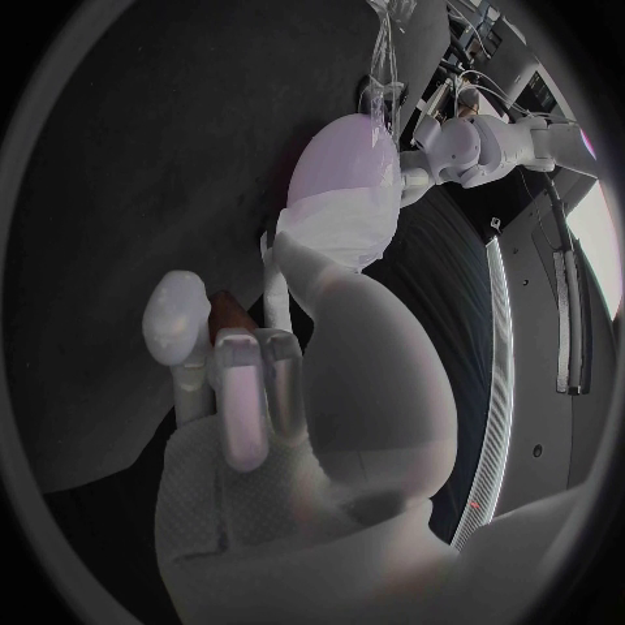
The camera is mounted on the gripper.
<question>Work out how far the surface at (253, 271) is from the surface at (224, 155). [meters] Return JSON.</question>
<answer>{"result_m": 0.189}</answer>
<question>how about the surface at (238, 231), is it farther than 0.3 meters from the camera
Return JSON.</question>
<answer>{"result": false}</answer>
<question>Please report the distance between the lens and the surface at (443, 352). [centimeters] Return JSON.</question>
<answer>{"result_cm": 88.5}</answer>
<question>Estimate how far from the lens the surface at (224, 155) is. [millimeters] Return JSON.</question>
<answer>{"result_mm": 122}</answer>
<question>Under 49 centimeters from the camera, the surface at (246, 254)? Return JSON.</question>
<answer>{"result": true}</answer>
